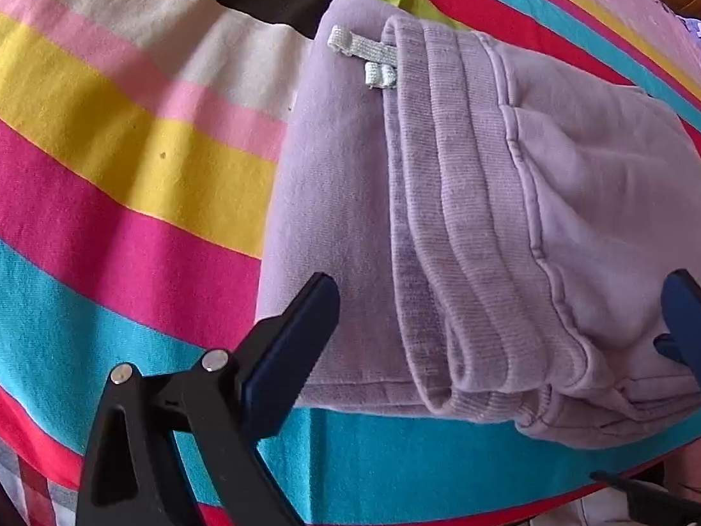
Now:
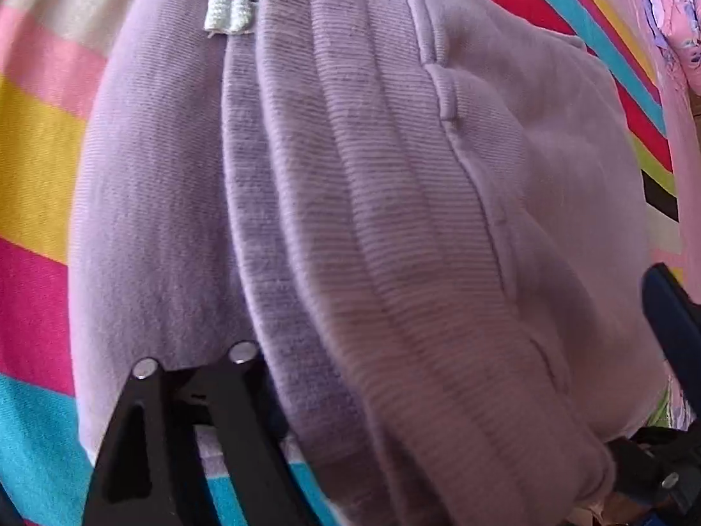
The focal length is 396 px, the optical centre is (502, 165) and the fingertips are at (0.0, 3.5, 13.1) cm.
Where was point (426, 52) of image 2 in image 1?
[502, 97]
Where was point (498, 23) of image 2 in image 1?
[562, 76]
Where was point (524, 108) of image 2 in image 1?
[584, 133]
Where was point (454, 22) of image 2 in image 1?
[523, 76]
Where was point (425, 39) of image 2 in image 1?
[502, 88]
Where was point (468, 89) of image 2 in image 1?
[529, 120]
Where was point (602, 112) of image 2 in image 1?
[667, 135]
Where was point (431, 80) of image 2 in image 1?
[501, 115]
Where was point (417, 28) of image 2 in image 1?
[497, 81]
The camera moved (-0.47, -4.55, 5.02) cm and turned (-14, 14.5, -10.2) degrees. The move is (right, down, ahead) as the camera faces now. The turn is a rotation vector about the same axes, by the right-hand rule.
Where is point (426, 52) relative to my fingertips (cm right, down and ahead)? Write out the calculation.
Match in image 1: (502, 97)
Lens distortion: small
Without the rotation = (502, 97) rotated by (14, -14.5, 10.2) degrees = (419, -21)
Disparity in y = -21 - 52 = -73 px
Pixels from centre = -21 - 165 = -186 px
Depth = (focal length · move down - pixels from centre · move ahead) / disparity = (396 · (-4.55) - (-186) · 5.02) / (-73) = (-1801.8 - (-933.72)) / (-73) = -868.08 / (-73) = 11.9 cm
Right of the camera ≈ -2.4 cm
Down from the camera ≈ -3.6 cm
From the fingertips = (right, down, depth) - fingertips = (-2.4, -3.6, 11.9) - (0.0, 3.5, 13.1) = (-2.4, -7.1, -1.2) cm
Is that point where the fingertips would close? no
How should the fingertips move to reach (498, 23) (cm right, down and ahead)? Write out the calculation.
Match in image 1: (562, 76)
Lens distortion: small
Without the rotation = (562, 76) rotated by (14, -14.5, 10.2) degrees = (487, -28)
Disparity in y = -28 - 23 = -51 px
Pixels from centre = -28 - 165 = -193 px
Depth = (focal length · move down - pixels from centre · move ahead) / disparity = (396 · (-4.55) - (-193) · 5.02) / (-51) = (-1801.8 - (-968.86)) / (-51) = -832.94 / (-51) = 16.3 cm
Right of the camera ≈ -0.2 cm
Down from the camera ≈ -6.1 cm
From the fingertips = (right, down, depth) - fingertips = (-0.2, -6.1, 16.3) - (0.0, 3.5, 13.1) = (-0.2, -9.6, 3.2) cm
Is that point where the fingertips would close? no
